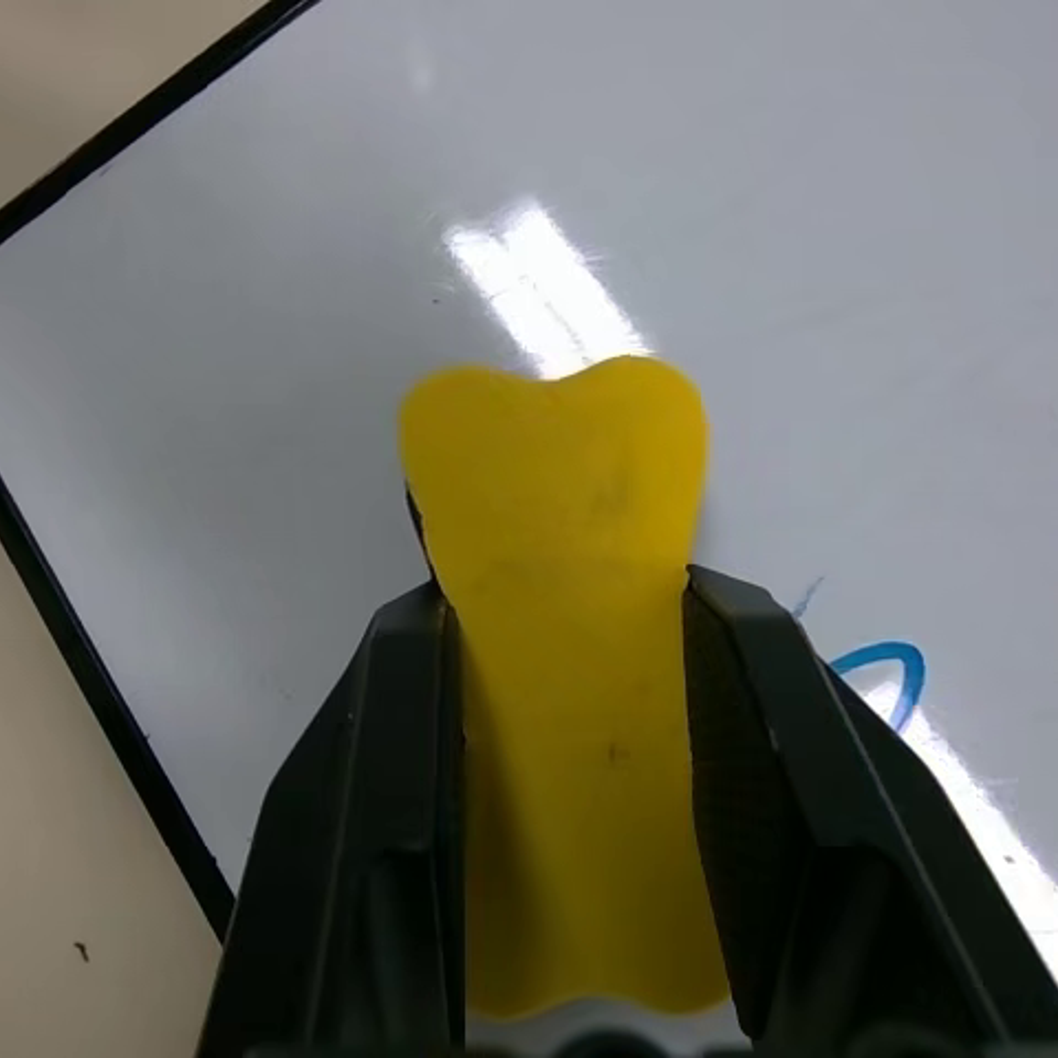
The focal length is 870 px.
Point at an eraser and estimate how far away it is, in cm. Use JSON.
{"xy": [567, 664], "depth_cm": 9.1}
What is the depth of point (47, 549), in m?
0.125
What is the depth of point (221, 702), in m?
0.118
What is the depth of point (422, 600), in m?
0.093
